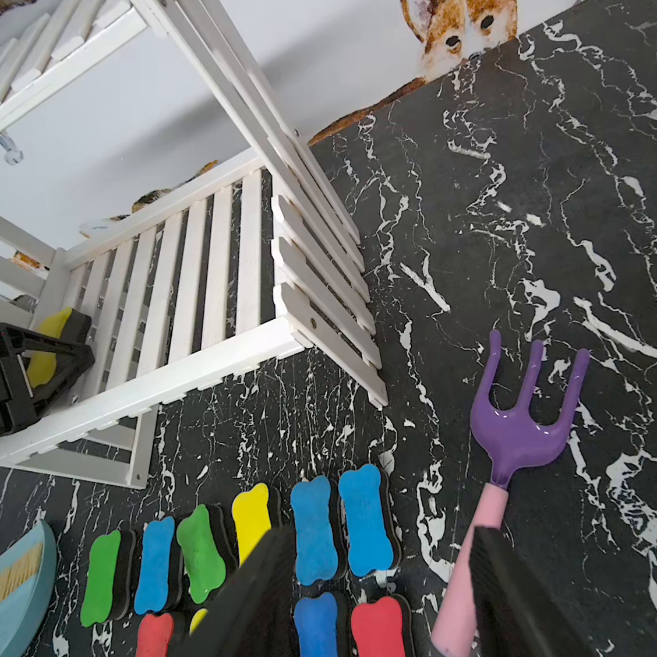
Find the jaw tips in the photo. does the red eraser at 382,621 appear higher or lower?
The red eraser at 382,621 is lower in the photo.

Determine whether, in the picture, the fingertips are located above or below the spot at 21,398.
The fingertips appear below the spot at 21,398 in the picture.

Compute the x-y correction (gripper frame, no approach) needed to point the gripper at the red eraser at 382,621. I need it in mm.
1 millimeter to the left, 201 millimeters down.

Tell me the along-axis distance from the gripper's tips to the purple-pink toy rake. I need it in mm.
Roughly 160 millimeters.

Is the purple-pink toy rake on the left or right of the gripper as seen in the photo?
Right.

